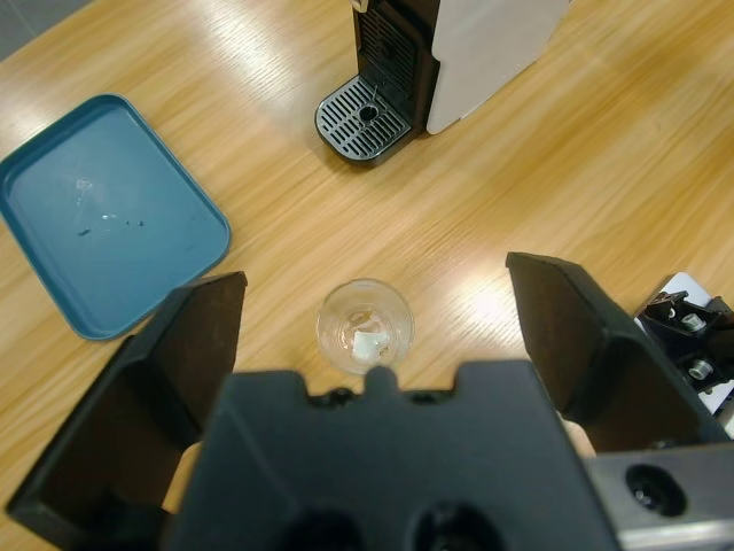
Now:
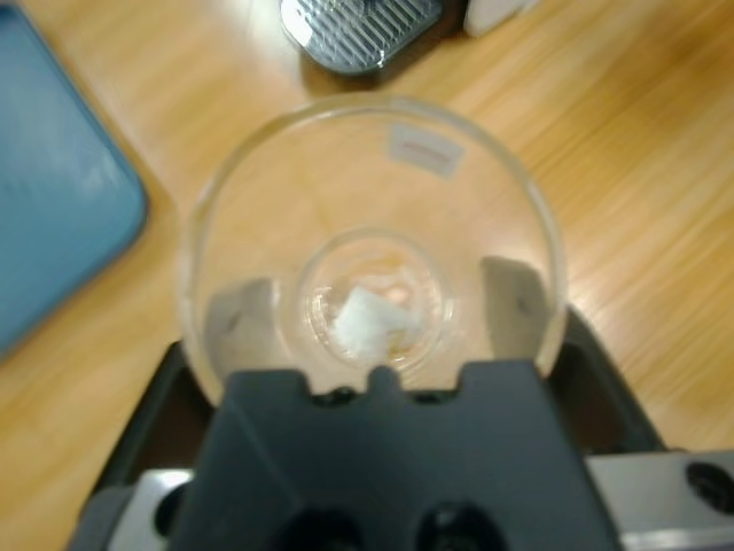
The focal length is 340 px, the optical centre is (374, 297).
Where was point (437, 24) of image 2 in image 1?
[409, 132]
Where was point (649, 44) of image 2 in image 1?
[542, 136]
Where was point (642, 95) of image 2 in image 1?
[536, 169]
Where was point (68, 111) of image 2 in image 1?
[171, 175]
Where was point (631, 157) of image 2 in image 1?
[528, 207]
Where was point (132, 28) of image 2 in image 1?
[212, 121]
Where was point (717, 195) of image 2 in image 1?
[582, 229]
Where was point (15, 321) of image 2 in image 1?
[138, 312]
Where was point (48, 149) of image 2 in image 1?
[158, 199]
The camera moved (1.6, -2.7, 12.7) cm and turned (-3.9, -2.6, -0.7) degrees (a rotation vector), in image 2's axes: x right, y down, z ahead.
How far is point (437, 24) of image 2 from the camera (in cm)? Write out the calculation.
In image 1: (409, 132)
Lens distortion: small
Without the rotation = (409, 132) rotated by (3.9, 2.6, 0.7) degrees = (429, 102)
Shift in y = 102 − 24 = 78 px
Pixels from centre = 102 − 297 = -195 px
Depth = (focal length × move down − pixels from centre × move ahead) ÷ shift = (340 × (-2.7) − (-195) × 12.7) ÷ 78 = (-918 − (-2476.5)) ÷ 78 = 1558.5 ÷ 78 = 20.0 cm
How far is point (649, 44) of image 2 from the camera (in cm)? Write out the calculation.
In image 1: (542, 136)
Lens distortion: too large to triangulate
Depth by eye ≈ 22.3 cm
